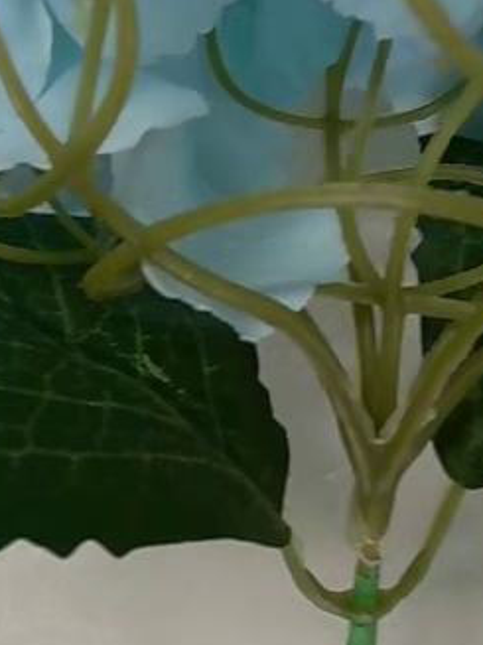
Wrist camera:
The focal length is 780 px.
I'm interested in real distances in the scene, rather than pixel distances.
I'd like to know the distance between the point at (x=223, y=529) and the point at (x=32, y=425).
Approximately 2.1 centimetres
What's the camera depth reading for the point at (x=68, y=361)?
Approximately 7.9 centimetres
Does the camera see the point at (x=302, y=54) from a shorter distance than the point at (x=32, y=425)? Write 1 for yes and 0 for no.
0
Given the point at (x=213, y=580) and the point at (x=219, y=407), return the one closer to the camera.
The point at (x=219, y=407)
